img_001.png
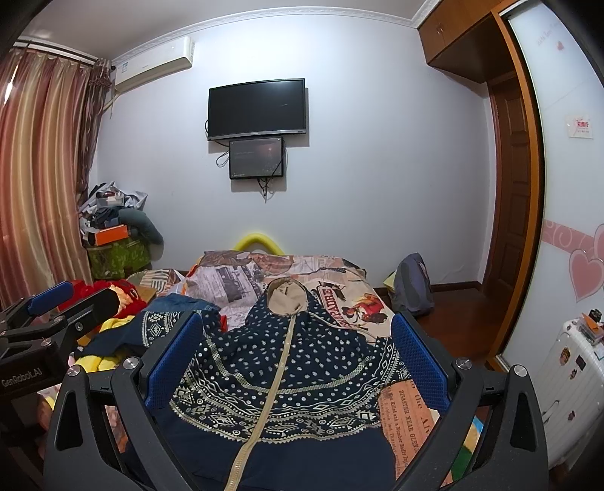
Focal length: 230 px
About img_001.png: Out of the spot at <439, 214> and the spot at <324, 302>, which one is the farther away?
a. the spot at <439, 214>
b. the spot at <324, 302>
a
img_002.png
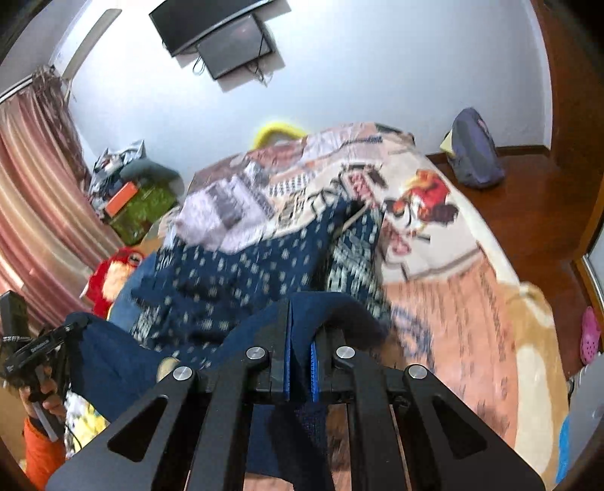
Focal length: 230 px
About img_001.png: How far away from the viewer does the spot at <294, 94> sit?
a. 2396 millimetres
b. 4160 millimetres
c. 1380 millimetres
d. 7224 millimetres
c
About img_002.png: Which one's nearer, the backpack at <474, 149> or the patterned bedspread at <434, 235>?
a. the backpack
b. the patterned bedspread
b
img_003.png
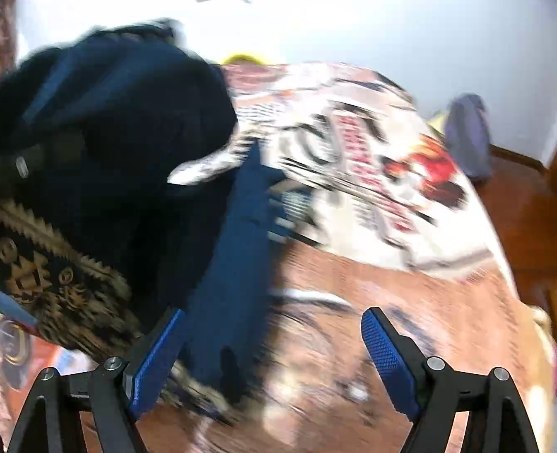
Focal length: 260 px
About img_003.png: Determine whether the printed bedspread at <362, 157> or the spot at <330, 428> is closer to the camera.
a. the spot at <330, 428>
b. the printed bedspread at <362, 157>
a
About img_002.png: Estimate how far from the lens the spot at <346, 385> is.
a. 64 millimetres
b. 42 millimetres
a
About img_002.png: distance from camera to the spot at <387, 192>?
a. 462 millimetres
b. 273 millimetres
a
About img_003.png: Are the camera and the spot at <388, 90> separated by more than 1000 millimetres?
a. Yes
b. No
b
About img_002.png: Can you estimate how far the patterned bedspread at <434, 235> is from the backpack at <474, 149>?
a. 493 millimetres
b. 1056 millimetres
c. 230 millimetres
b
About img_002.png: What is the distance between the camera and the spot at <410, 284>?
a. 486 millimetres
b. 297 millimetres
b
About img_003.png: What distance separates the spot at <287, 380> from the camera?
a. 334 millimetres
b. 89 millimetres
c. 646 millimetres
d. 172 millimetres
d
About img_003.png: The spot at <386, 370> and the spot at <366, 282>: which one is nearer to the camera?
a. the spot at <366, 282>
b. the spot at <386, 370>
b
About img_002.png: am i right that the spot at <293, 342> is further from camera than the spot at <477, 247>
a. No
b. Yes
a
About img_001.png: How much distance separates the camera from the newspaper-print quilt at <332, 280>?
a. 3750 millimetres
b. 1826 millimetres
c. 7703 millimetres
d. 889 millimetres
d
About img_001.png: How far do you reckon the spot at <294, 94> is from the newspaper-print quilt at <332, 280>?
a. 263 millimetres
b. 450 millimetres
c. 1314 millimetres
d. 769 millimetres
c
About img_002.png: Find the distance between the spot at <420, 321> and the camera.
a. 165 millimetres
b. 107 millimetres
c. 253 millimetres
c
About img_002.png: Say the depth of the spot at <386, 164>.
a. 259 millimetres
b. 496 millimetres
b
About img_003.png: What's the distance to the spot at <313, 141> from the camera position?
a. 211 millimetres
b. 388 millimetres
b
